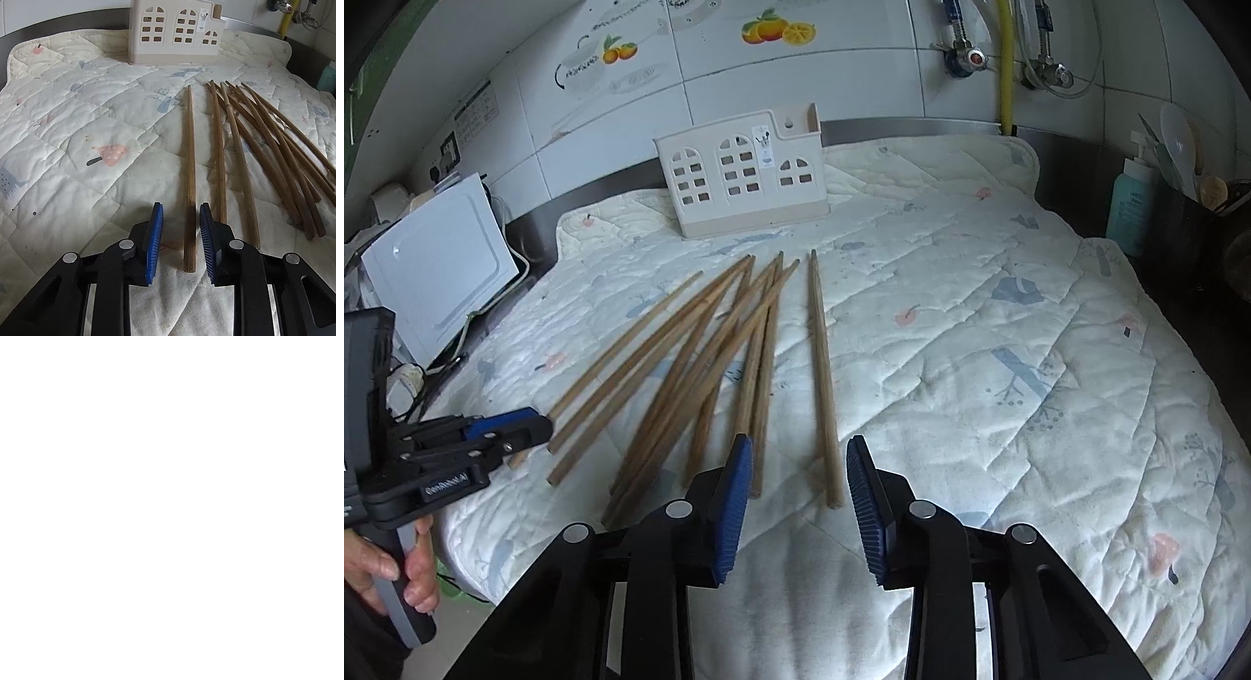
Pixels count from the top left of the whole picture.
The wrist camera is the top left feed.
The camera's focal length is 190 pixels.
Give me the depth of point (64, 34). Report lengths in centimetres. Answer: About 28.2 centimetres.
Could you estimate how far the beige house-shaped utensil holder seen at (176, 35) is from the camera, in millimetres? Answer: Depth: 286 millimetres.
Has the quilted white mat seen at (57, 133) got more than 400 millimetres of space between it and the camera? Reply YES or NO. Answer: NO
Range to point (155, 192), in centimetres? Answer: Estimated at 14.0 centimetres.
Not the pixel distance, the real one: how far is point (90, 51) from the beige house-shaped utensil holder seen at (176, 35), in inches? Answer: It's about 7.5 inches.
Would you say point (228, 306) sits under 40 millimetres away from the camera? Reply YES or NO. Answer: NO
